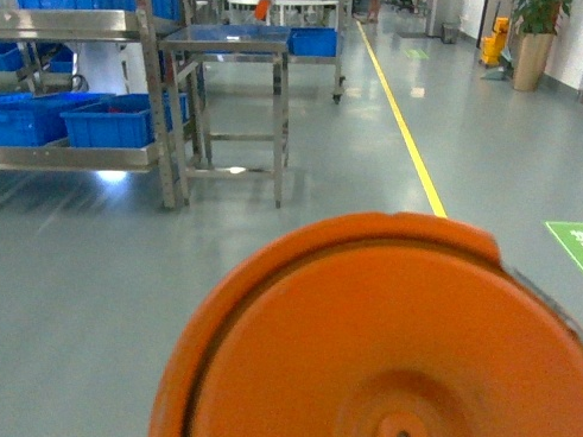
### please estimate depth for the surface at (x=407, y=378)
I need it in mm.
Close to 74 millimetres.

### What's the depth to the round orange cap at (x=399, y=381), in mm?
Looks like 74 millimetres.

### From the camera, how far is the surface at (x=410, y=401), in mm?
73 millimetres from the camera.

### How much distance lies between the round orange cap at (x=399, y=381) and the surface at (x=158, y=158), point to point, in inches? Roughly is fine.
I'd say 90 inches.

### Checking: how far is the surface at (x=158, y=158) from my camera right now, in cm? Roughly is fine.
225 centimetres from the camera.

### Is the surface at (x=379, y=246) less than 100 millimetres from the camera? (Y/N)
Y

